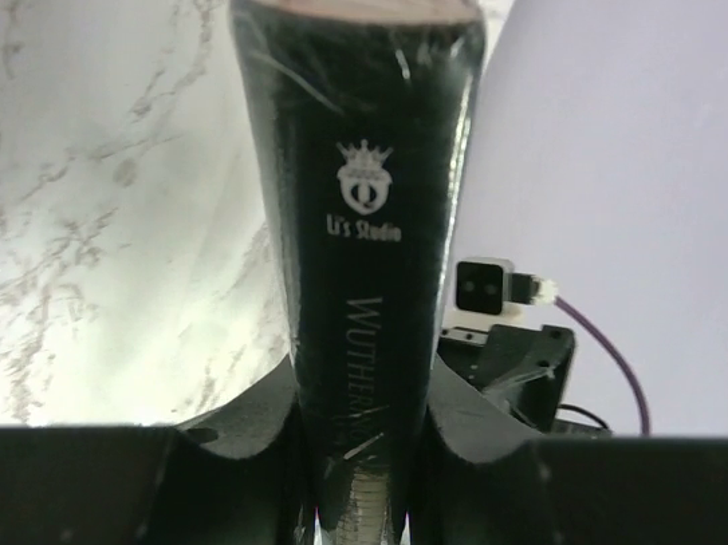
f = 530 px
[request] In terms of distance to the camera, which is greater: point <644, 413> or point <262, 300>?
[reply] Point <644, 413>.
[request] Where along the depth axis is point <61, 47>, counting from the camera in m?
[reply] 0.187 metres.
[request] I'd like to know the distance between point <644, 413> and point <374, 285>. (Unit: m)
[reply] 0.814 metres.
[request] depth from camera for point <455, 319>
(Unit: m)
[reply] 0.413 metres.
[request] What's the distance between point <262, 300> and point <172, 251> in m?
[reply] 0.135 metres.
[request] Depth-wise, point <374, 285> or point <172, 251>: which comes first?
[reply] Point <374, 285>.
